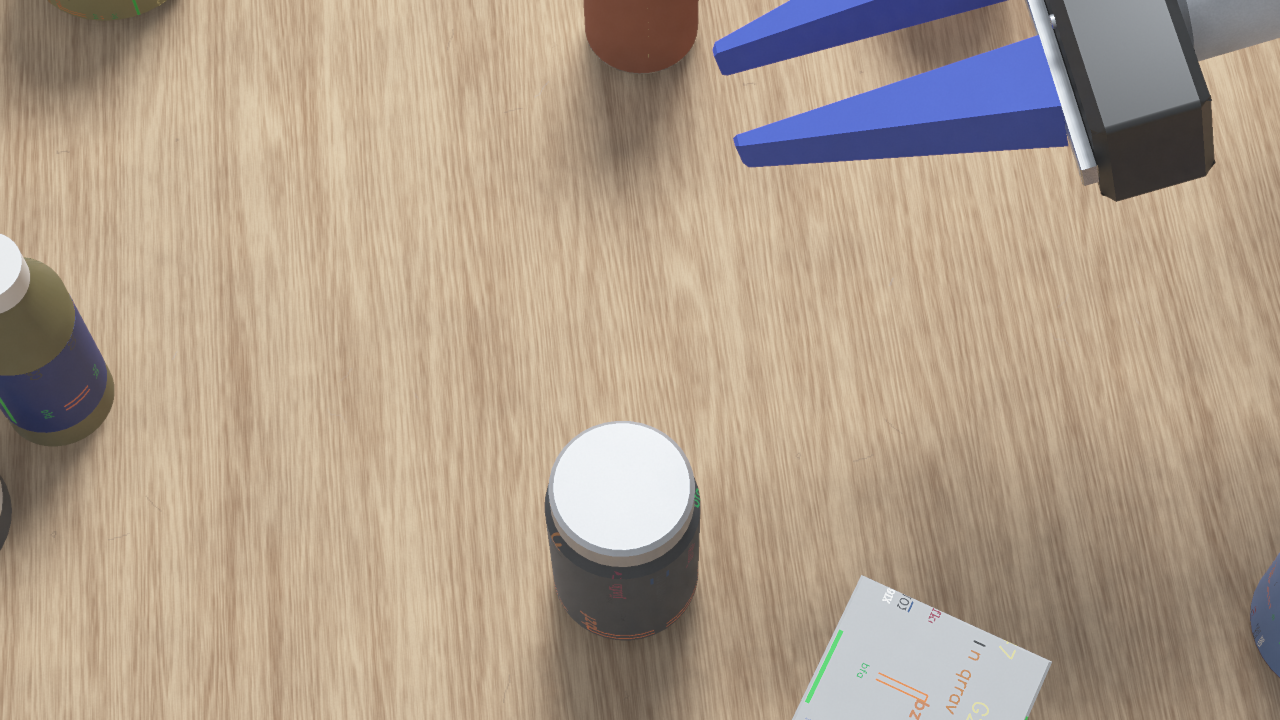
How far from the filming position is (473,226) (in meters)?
1.007

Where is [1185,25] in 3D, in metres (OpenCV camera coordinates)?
(0.179, -0.110, 0.732)

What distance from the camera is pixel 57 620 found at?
928 mm

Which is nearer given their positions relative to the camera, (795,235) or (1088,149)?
(1088,149)

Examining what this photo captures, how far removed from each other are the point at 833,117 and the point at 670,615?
24.0 centimetres

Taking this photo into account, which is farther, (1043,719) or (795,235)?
(795,235)

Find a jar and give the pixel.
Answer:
(623, 530)

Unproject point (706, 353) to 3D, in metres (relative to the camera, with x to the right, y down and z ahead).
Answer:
(0.029, -0.003, 0.978)

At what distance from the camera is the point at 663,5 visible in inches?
38.94

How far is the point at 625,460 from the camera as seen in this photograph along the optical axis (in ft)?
2.784

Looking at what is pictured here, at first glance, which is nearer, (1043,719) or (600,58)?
(1043,719)

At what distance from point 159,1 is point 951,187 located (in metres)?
0.380

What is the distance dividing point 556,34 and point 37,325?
295 mm

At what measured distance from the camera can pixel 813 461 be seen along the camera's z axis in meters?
0.955

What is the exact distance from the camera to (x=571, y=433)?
3.157ft

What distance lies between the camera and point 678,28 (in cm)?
101.3

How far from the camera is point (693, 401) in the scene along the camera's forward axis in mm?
968

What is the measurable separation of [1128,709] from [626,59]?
0.367 m
